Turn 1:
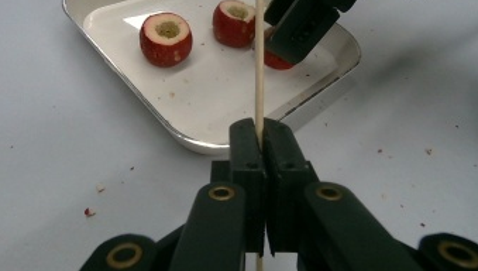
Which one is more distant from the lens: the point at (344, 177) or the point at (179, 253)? The point at (344, 177)
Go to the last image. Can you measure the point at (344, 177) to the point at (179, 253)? 129mm
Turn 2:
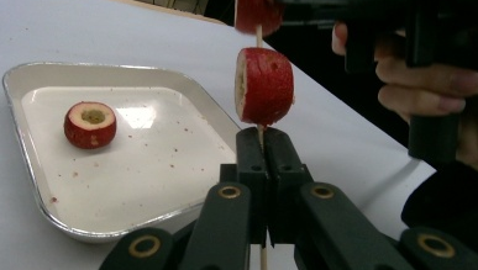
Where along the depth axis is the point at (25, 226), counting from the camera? 122mm
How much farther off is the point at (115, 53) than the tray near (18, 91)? 107mm
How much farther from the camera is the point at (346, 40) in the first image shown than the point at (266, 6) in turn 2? 107mm
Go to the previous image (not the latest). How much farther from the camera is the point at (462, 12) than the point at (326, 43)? 96mm
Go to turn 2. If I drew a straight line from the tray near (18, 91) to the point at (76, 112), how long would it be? 51mm
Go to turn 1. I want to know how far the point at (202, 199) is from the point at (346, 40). 186mm
